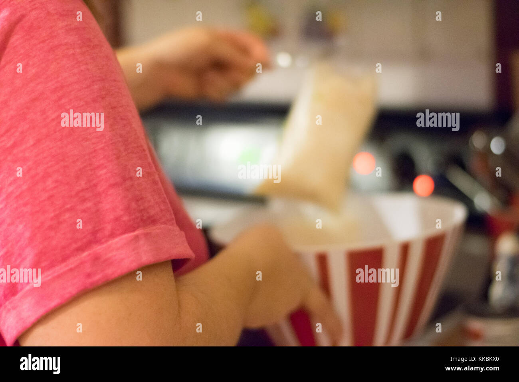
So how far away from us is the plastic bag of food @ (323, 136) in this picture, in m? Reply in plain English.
The plastic bag of food @ (323, 136) has a depth from the camera of 0.788 metres.
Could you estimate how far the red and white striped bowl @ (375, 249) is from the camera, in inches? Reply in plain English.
The z-distance from the camera to the red and white striped bowl @ (375, 249) is 24.8 inches.
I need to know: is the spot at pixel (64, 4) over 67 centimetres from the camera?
Nope.
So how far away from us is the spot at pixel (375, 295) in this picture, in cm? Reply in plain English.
The spot at pixel (375, 295) has a depth from the camera of 64.8 centimetres.
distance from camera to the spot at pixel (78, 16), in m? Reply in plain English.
In this image, the depth of the spot at pixel (78, 16) is roughly 0.484 metres.
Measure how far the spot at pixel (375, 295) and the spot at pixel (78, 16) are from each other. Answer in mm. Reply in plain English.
The distance separating the spot at pixel (375, 295) and the spot at pixel (78, 16) is roughly 373 millimetres.
